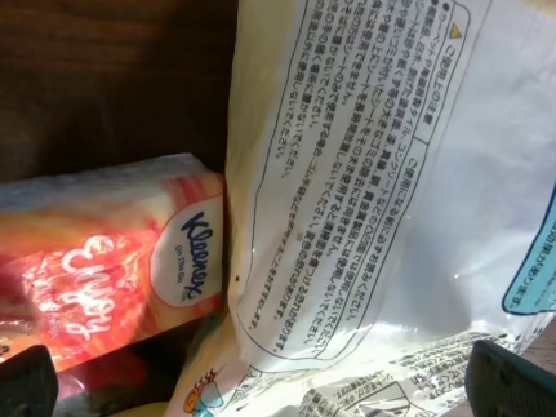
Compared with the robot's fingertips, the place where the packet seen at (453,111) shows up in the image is higher.
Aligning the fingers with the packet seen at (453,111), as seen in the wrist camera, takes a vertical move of 0.054 m up.
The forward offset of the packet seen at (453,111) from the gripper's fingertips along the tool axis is 0.018 m.
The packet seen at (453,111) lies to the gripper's right.
